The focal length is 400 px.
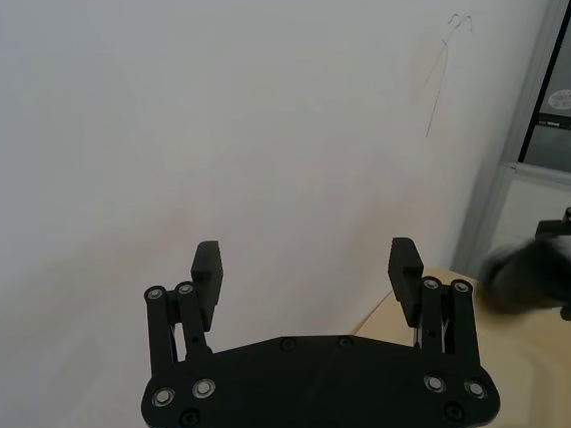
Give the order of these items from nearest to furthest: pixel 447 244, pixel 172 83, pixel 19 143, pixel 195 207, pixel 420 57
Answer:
pixel 19 143
pixel 172 83
pixel 195 207
pixel 420 57
pixel 447 244

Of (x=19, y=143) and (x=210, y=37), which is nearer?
(x=19, y=143)

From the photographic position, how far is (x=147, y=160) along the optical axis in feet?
0.580

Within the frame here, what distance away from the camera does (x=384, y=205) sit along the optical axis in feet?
1.515

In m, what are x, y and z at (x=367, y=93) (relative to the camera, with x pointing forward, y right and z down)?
(0.332, 0.069, -0.102)

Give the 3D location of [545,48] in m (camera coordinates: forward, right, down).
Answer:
(0.912, 0.614, -0.391)

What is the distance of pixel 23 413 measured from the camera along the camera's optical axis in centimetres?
16.1

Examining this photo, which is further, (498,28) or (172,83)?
(498,28)

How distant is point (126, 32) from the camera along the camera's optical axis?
0.499 ft

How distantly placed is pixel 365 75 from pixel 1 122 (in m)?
0.260

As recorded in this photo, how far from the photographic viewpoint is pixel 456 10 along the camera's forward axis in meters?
0.439

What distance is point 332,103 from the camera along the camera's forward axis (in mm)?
293

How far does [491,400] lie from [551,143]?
108.7 cm

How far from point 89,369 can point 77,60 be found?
0.435 feet

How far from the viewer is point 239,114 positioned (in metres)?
0.217

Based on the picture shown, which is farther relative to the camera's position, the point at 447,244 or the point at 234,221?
the point at 447,244

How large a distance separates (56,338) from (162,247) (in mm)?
59

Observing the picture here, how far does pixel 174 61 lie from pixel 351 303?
363mm

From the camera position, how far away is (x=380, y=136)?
1.259 ft

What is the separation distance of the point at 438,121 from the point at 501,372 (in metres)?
0.366

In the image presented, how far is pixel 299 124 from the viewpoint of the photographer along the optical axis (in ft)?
0.876

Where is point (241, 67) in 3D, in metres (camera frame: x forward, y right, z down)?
(0.207, -0.023, -0.077)

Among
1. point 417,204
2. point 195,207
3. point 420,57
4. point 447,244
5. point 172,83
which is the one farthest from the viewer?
point 447,244
